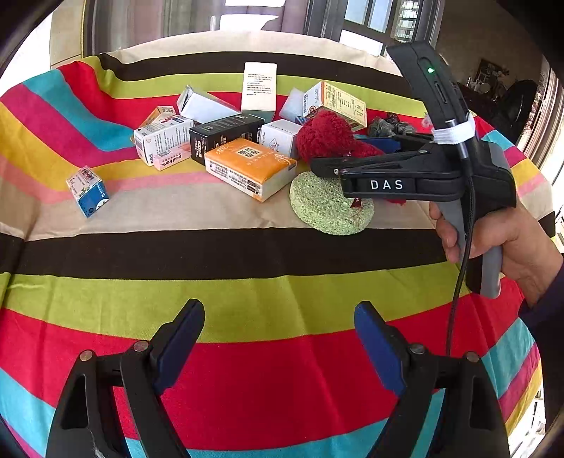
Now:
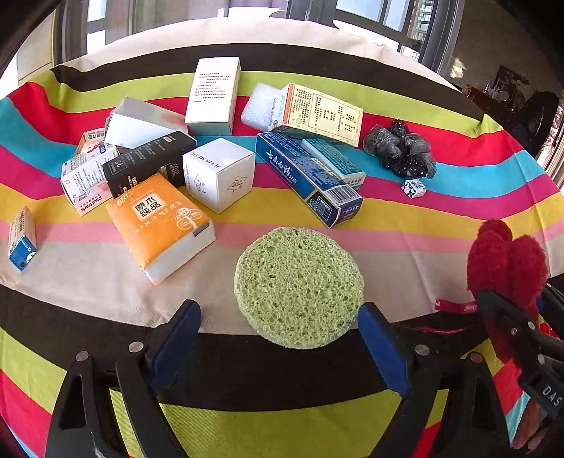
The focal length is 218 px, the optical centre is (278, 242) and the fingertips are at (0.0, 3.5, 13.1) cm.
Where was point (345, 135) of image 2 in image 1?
[358, 118]
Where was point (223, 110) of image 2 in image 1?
[271, 102]
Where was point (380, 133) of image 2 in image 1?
[379, 122]
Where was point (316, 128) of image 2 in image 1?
[341, 110]
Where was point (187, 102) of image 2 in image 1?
[240, 95]
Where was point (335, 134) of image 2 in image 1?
[352, 116]
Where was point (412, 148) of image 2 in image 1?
[404, 132]
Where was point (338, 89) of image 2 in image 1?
[348, 89]
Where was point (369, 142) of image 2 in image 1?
[372, 129]
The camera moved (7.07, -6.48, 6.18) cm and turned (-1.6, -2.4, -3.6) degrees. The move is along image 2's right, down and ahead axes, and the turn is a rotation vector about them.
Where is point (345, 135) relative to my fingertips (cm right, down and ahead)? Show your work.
In image 1: (358, 118)
Lens distortion: too large to triangulate
Depth ≈ 20.8 cm
Right of the camera ≈ 7.3 cm
Down from the camera ≈ -11.6 cm
Offset = (right, down, depth) - fingertips = (7.3, -11.6, 20.8) - (0.0, 3.5, 13.1) = (7.3, -15.1, 7.7) cm
Between the fingers? no
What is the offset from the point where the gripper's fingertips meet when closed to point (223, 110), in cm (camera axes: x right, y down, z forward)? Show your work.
In image 1: (271, 102)
Lens distortion: too large to triangulate
Depth ≈ 19.0 cm
Right of the camera ≈ -5.7 cm
Down from the camera ≈ -13.6 cm
Offset = (right, down, depth) - fingertips = (-5.7, -13.6, 19.0) - (0.0, 3.5, 13.1) = (-5.7, -17.1, 5.9) cm
Between the fingers? no
